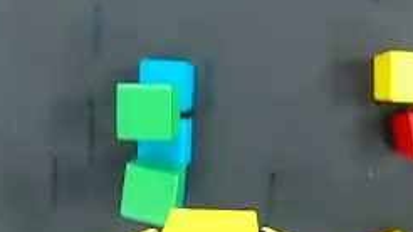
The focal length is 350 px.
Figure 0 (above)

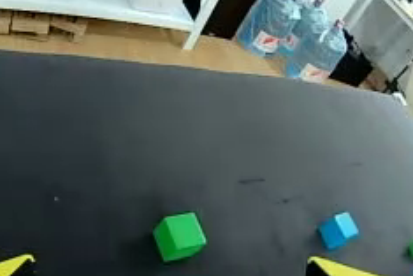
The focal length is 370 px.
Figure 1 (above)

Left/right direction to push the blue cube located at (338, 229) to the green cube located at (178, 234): left.
